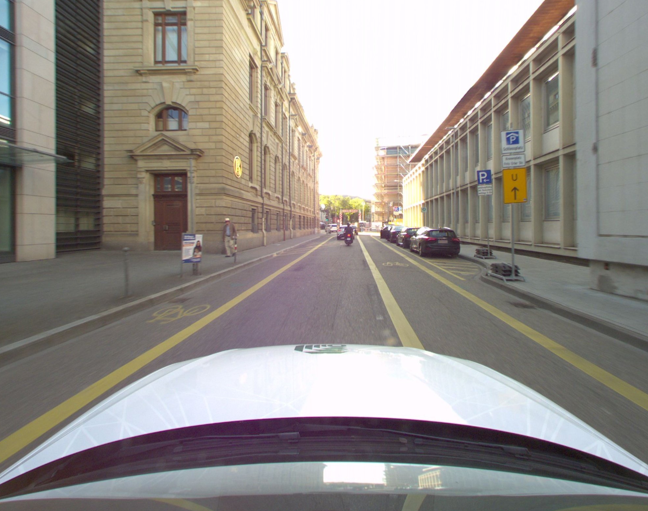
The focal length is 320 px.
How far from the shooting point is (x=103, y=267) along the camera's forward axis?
959cm

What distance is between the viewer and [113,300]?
599cm

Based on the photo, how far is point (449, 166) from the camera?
26.9 meters

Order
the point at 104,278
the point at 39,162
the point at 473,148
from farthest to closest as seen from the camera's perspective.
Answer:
1. the point at 473,148
2. the point at 39,162
3. the point at 104,278

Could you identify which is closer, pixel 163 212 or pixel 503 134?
pixel 503 134

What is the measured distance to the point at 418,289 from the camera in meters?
7.70

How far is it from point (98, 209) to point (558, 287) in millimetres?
18580

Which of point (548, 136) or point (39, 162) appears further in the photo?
point (548, 136)

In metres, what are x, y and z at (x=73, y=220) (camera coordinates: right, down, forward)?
(-11.96, -1.67, 14.72)

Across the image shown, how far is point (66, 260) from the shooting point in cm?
1094

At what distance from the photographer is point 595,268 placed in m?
7.23

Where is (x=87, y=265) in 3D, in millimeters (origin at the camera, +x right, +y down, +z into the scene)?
(-7525, 289, 9963)

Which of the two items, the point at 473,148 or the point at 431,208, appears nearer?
the point at 473,148

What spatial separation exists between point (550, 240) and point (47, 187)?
20114mm

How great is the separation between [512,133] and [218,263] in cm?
1008

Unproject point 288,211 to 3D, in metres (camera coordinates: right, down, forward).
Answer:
(-3.67, -4.49, 32.39)

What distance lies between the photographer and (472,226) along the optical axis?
71.1ft

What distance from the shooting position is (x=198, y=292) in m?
7.53

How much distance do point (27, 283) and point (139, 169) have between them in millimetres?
9846

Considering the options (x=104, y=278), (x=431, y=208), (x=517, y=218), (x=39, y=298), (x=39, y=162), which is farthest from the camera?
(x=431, y=208)

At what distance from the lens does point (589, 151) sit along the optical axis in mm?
6933

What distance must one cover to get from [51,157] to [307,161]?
36.8m

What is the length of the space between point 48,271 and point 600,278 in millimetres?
13525
